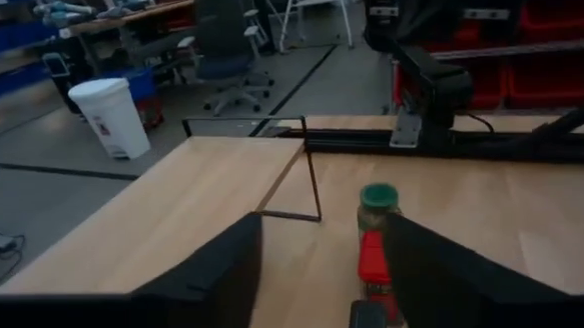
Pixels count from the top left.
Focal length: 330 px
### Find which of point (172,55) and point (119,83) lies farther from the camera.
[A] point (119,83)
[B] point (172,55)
[B] point (172,55)

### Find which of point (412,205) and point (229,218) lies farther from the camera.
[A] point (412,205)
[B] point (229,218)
[A] point (412,205)

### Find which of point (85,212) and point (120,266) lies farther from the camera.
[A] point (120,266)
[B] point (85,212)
[B] point (85,212)

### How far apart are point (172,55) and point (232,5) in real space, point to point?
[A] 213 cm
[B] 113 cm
[B] 113 cm

